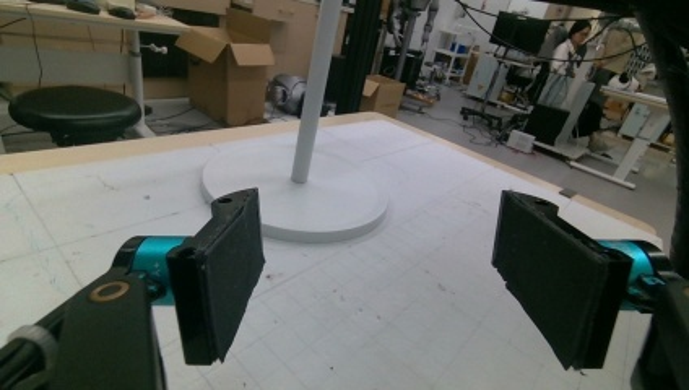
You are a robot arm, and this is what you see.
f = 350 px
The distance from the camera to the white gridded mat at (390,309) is 0.27 meters.
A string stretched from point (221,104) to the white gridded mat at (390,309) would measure 2.23 meters.
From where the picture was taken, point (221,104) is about 2.24 meters away.
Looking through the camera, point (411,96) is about 3.84 meters away.
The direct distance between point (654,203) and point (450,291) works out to 3.31 meters.
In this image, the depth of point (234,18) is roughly 2.39 meters.
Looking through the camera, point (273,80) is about 2.67 meters away.
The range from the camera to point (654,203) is 2.69 meters.
